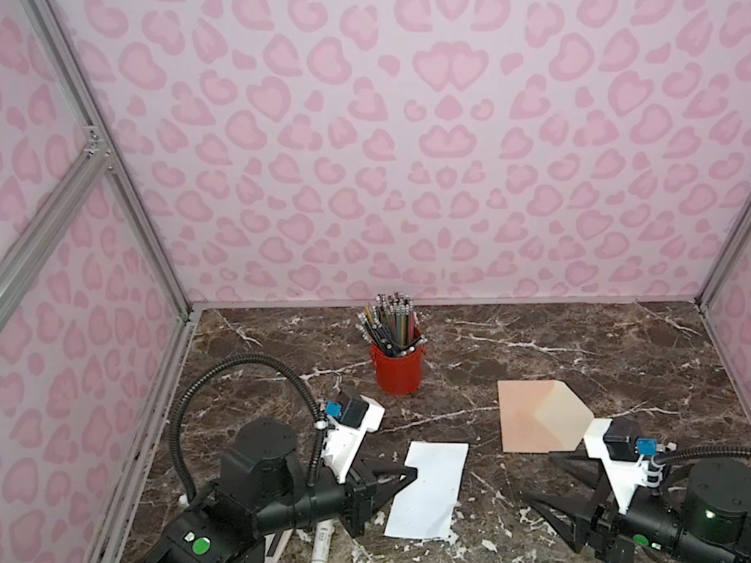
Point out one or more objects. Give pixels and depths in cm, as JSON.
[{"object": "red pencil cup", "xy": [397, 380], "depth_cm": 107.9}]
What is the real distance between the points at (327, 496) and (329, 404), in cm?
13.0
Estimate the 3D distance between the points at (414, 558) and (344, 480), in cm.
35.7
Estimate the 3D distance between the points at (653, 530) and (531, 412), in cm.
51.8
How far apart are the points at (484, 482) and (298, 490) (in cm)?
46.4
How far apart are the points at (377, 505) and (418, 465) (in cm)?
6.8
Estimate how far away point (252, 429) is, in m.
0.530
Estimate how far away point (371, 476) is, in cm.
58.0
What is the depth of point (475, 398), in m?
1.069
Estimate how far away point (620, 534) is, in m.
0.560
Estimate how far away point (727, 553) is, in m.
0.501
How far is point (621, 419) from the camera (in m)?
1.038
